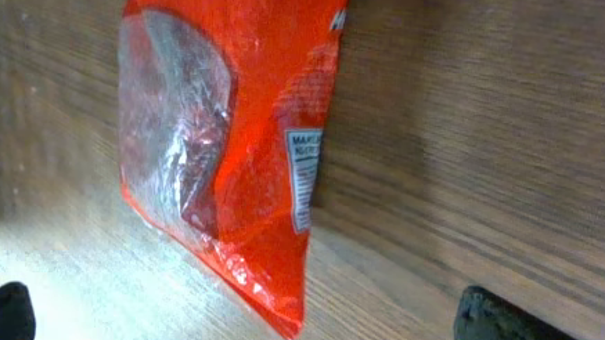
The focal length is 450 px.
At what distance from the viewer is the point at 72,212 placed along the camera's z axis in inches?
10.45

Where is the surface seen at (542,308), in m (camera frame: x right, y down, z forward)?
(0.062, 0.036, 0.130)

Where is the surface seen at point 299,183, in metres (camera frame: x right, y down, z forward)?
(-0.001, 0.004, 0.140)

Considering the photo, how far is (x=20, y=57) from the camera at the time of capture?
0.886ft

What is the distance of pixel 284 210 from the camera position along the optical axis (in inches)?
5.50

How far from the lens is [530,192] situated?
12.5 centimetres

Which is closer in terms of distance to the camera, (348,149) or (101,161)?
(348,149)

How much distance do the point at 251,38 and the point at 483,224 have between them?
0.082 metres

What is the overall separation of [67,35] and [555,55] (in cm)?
23.1

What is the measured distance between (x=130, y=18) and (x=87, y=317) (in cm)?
21.3

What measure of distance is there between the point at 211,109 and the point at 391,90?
55mm

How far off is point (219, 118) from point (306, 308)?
8.8cm

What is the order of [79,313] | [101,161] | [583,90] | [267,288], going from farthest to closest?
[79,313] > [101,161] > [267,288] > [583,90]

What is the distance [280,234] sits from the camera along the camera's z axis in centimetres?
14.0

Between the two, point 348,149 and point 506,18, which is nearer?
point 506,18

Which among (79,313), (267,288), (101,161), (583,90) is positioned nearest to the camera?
(583,90)

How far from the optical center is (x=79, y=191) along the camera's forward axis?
257mm

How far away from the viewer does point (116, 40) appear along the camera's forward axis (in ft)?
0.685

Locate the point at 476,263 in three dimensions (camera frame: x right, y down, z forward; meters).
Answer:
(0.049, 0.026, 0.137)

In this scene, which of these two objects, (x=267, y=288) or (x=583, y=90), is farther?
(x=267, y=288)

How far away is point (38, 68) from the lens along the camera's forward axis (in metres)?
0.258

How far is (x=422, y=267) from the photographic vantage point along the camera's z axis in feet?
0.478

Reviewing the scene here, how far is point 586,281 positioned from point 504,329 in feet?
0.169
